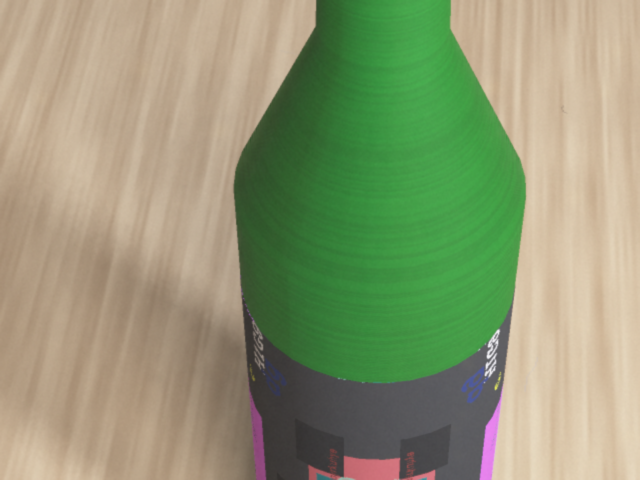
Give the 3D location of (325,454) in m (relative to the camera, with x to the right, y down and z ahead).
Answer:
(0.002, 0.060, 0.450)

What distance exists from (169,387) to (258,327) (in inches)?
7.08

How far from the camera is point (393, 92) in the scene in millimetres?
369

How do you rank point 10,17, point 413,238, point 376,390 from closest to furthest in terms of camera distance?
point 413,238, point 376,390, point 10,17

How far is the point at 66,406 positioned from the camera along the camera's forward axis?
59.8 centimetres

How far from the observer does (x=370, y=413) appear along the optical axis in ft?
1.410

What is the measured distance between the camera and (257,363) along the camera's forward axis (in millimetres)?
447

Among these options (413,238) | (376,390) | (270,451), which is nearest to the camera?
(413,238)

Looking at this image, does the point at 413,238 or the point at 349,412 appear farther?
the point at 349,412

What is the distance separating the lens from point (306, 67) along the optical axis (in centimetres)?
38.0

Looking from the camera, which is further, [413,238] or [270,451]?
[270,451]

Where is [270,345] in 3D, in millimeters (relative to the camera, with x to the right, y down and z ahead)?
(-13, 28, 430)

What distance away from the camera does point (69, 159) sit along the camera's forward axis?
0.682 meters

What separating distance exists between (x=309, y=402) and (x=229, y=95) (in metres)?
0.295

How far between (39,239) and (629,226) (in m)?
0.240

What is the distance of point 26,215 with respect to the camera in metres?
0.662

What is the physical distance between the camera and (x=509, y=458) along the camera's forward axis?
581 mm

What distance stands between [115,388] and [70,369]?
2.0 cm

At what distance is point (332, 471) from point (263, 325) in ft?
0.179

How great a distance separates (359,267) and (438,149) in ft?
0.115

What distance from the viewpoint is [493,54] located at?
0.722 meters

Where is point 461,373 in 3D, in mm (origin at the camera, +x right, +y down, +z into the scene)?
(38, 36, 427)

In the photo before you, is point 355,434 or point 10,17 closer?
point 355,434
